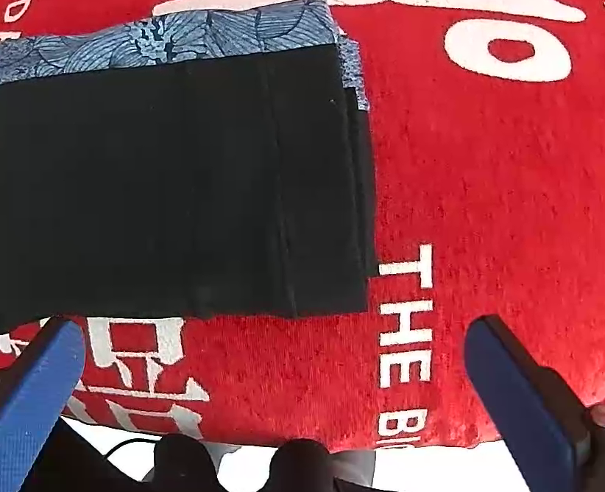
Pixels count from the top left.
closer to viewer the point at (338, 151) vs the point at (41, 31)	The point at (338, 151)
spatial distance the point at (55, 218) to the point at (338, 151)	17.9 cm
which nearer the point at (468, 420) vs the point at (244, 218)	The point at (244, 218)
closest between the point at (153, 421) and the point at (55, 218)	The point at (55, 218)
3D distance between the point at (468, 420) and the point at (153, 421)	26.0 cm
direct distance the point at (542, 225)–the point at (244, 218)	22.5 cm
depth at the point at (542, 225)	31.4 cm
